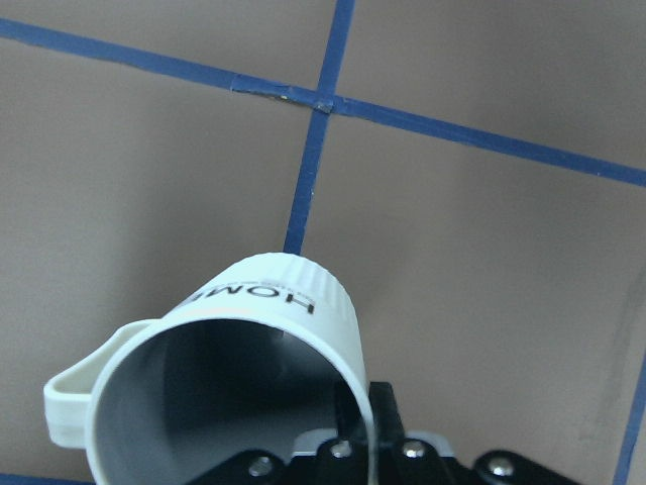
Verify: pixel column 255, row 440 has smaller depth from the camera than pixel column 511, row 404.
=> yes
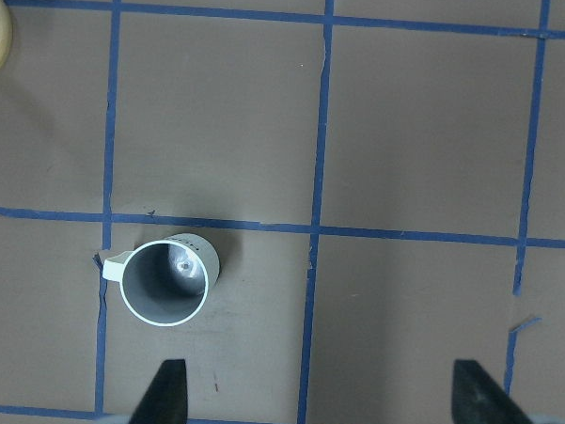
Verify: pixel column 149, row 314 has smaller depth from the camera than pixel column 465, row 191.
=> yes
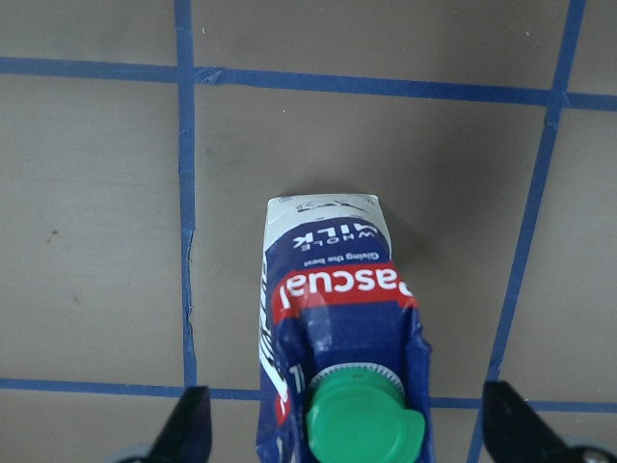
Verify: pixel column 354, row 145 has smaller depth from the camera than pixel column 192, row 376.
=> yes
